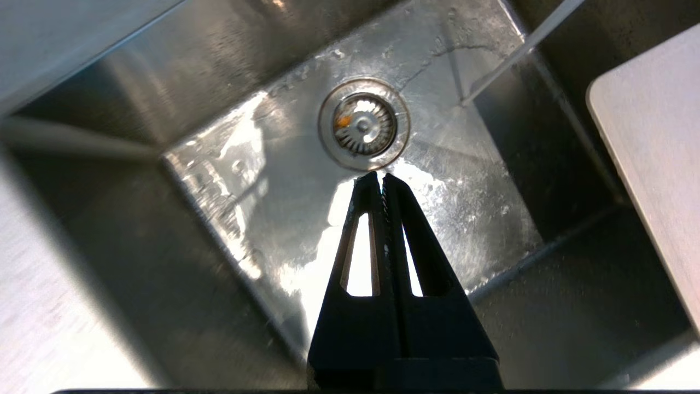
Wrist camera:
### Need depth of the drain @ column 363, row 118 from the camera. Use centimetres. Leave out the unit.
45.0

### Can you estimate how wide the drain @ column 363, row 118 actually is? Use centimetres. Leave out the unit.
11.4

